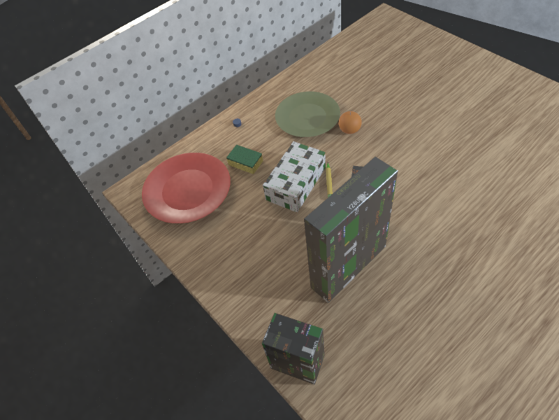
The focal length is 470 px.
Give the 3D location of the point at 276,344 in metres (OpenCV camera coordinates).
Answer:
(-0.006, 0.247, 0.870)

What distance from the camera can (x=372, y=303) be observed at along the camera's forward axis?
1061 millimetres

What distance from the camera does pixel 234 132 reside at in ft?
4.641

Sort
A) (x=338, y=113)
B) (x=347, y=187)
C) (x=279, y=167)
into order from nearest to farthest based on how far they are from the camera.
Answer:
(x=347, y=187) → (x=279, y=167) → (x=338, y=113)

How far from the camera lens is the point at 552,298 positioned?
1027mm

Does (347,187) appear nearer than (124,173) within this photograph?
Yes

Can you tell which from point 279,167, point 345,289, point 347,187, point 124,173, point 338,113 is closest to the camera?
point 347,187

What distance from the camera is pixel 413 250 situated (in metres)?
1.128

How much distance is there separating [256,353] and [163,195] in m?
0.517

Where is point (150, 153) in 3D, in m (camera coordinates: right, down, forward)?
(-0.455, -0.198, 1.673)

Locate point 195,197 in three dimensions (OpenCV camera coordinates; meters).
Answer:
(-0.226, -0.035, 1.281)

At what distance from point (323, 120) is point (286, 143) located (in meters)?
0.134

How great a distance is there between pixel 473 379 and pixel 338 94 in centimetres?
89.3

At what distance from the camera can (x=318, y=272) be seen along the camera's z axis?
0.992 meters

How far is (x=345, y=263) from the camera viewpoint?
999mm

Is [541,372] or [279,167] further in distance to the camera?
[279,167]

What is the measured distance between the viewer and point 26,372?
6.498 ft

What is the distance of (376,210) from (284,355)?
33.5cm

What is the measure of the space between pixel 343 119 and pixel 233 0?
0.575 metres

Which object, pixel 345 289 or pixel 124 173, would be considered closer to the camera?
pixel 345 289

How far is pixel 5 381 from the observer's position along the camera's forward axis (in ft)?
6.453

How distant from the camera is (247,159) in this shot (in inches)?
51.35

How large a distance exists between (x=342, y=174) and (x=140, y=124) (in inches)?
28.14
